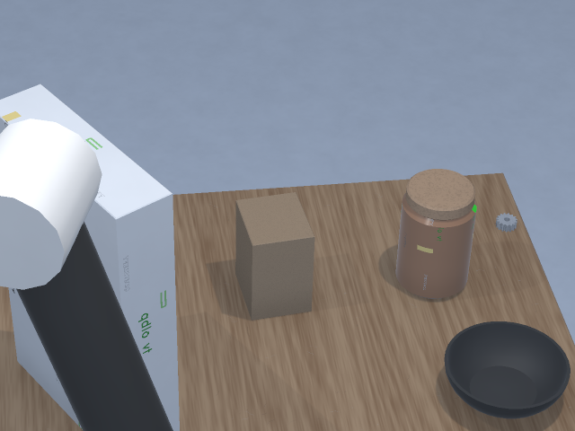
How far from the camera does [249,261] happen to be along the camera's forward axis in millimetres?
1476

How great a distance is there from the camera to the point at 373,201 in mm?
1666

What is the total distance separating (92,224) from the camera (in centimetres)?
119.1

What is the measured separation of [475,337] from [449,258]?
3.51 inches

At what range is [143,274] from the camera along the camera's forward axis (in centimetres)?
120.6

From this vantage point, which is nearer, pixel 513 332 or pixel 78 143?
pixel 78 143

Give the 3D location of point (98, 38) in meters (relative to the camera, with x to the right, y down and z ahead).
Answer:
(-0.420, -0.394, 3.347)

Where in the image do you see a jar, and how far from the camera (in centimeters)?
(436,233), 148.1 centimeters

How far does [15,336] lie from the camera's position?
1431 millimetres

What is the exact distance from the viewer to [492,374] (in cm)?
145.1

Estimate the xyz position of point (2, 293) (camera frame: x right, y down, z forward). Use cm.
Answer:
(-29.0, 7.9, 153.2)

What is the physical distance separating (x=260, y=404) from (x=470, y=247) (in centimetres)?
27.4

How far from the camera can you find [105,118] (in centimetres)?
310.3

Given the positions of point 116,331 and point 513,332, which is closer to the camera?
point 116,331

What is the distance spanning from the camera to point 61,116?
1.258 m

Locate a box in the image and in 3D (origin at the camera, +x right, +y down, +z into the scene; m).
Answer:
[274, 255], at (-0.013, 0.039, 1.462)

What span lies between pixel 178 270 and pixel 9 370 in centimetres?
21.5

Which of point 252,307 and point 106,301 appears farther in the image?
point 252,307

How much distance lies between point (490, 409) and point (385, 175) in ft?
5.313
